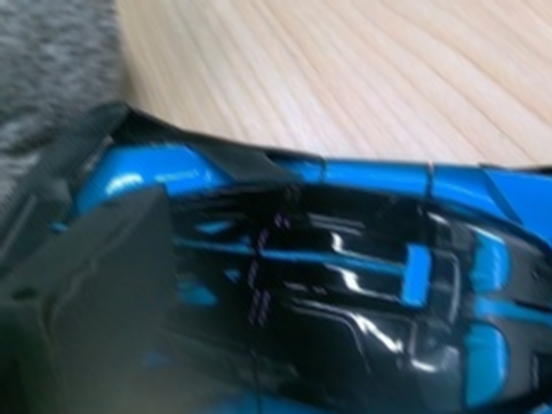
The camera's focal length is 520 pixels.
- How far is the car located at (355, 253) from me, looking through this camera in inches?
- 3.8 inches or so.
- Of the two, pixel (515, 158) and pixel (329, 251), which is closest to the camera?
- Looks like pixel (329, 251).
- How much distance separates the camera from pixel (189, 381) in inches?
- About 3.5 inches from the camera.
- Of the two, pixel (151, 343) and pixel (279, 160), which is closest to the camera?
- Pixel (151, 343) is nearer the lens.
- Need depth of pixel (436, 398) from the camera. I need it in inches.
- 3.4 inches, roughly.
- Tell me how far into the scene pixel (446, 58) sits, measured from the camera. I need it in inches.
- Its depth is about 6.2 inches.
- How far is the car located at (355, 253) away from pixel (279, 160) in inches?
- Estimated: 1.2 inches.
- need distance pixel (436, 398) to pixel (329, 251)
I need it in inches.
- I get 1.2 inches.
